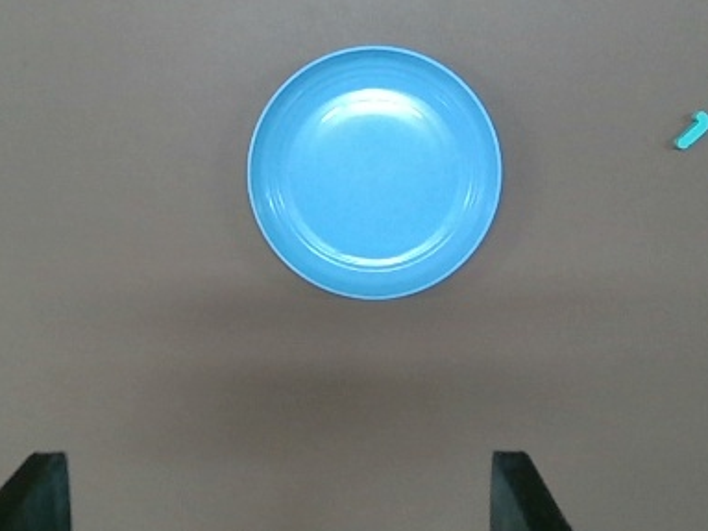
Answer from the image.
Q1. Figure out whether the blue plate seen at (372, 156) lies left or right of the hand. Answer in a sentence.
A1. The blue plate lies to the gripper's right.

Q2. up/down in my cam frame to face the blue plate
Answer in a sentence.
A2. To be aimed dead at the blue plate, I should move in my camera view up.

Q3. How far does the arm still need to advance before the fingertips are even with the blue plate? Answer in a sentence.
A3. Along where the gripper points, the separation between its tips and the blue plate is 41.5 cm.

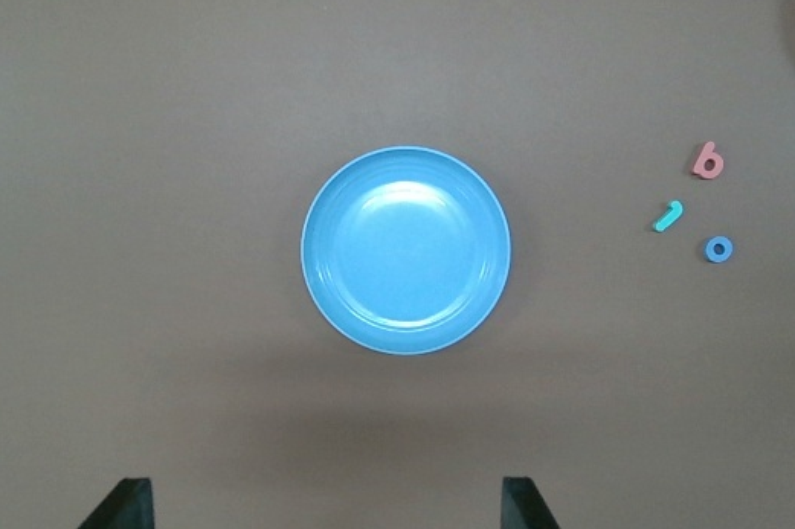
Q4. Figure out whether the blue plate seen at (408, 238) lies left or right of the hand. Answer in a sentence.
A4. The blue plate lies to the gripper's right.

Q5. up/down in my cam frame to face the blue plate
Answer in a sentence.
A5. To be aimed dead at the blue plate, I should move in my camera view up.

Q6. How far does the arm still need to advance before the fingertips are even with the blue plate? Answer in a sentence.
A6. Along where the gripper points, the separation between its tips and the blue plate is 41.5 cm.

